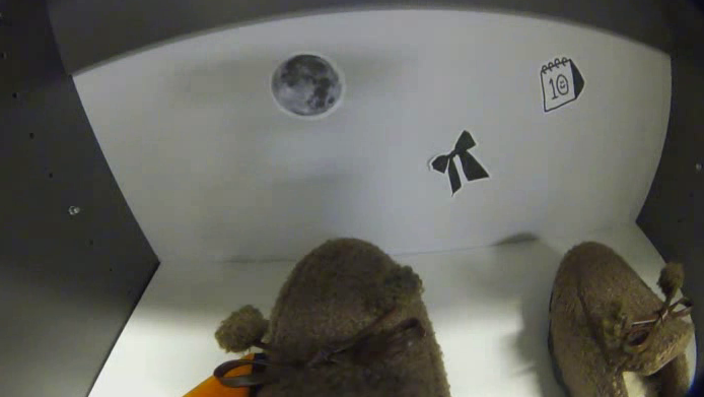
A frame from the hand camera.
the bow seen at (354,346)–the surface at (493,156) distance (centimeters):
15.6
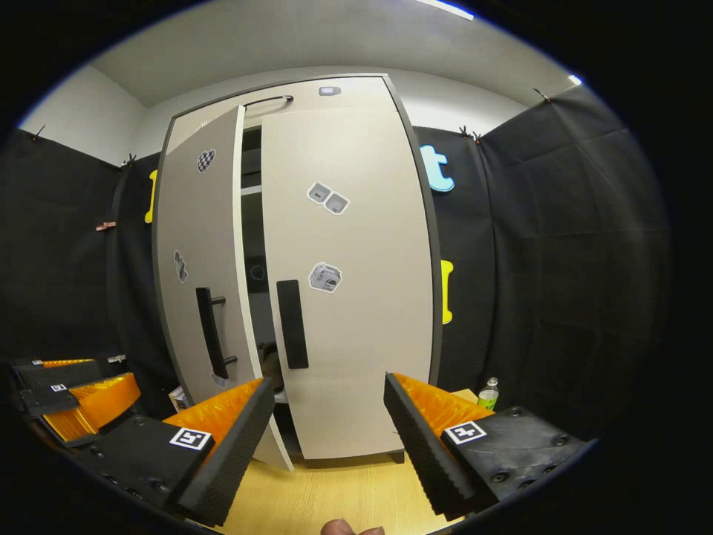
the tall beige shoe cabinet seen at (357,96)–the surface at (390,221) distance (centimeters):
31.0
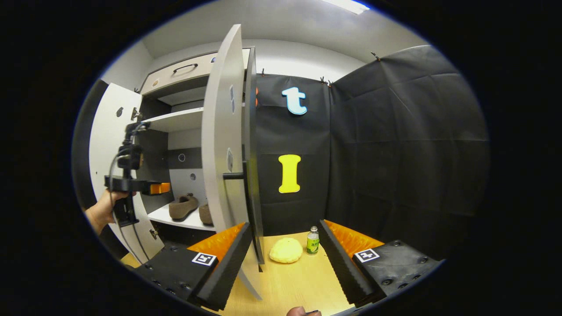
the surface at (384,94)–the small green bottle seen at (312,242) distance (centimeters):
99.3
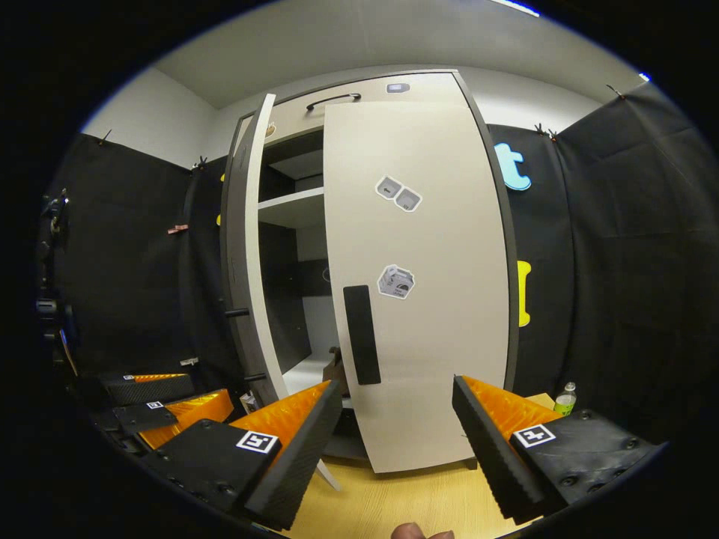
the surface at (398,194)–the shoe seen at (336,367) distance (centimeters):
36.3
